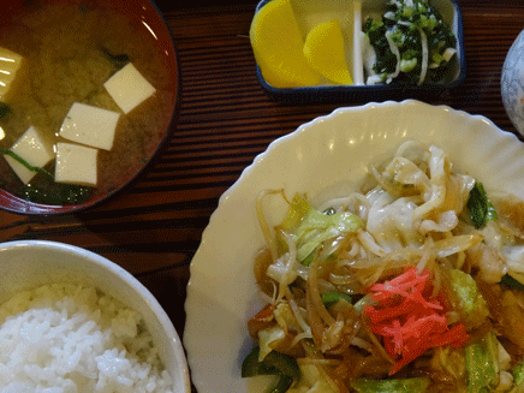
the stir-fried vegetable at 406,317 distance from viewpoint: 27.4 centimetres
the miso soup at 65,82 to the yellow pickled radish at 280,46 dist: 11.0 centimetres
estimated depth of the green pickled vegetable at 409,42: 31.0 centimetres
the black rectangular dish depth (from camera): 32.2 centimetres
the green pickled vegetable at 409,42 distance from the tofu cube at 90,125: 16.6 centimetres
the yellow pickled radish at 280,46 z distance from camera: 31.4 centimetres
